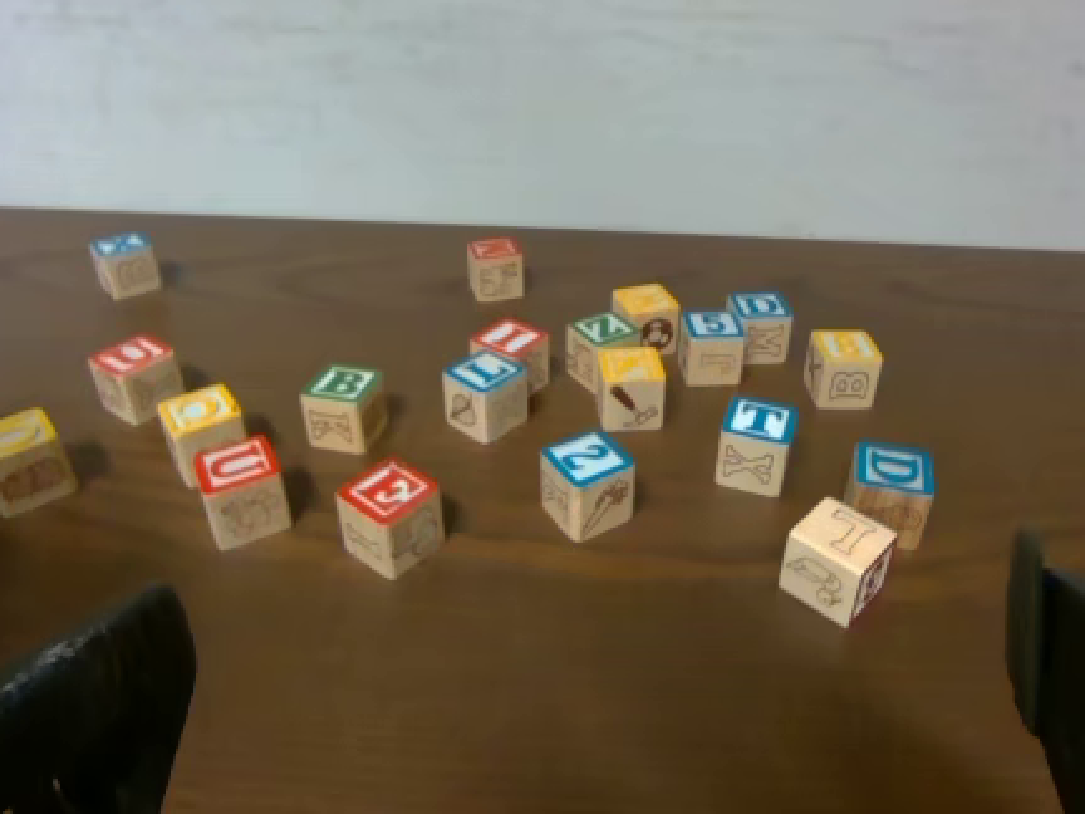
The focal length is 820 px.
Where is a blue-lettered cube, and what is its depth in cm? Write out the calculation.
Pixel: (588, 471)
Edges: (573, 437), (604, 530)
Size in pixels = √((604 - 573)² + (530 - 437)²) = 98 px
Physical size ≈ 4.1 cm
Depth = focal length · physical size / size in pixels = 820 · 4.1 / 98 = 34.3 cm
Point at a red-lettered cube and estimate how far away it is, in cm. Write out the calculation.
Pixel: (388, 501)
Edges: (347, 546), (435, 488)
Size in pixels = √((435 - 347)² + (546 - 488)²) = 105 px
Physical size ≈ 4.3 cm
Depth = focal length · physical size / size in pixels = 820 · 4.3 / 105 = 33.6 cm
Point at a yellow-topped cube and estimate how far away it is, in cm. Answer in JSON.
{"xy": [204, 425], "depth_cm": 35.2}
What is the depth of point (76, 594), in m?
0.310
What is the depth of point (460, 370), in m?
0.392
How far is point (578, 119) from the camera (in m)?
0.581
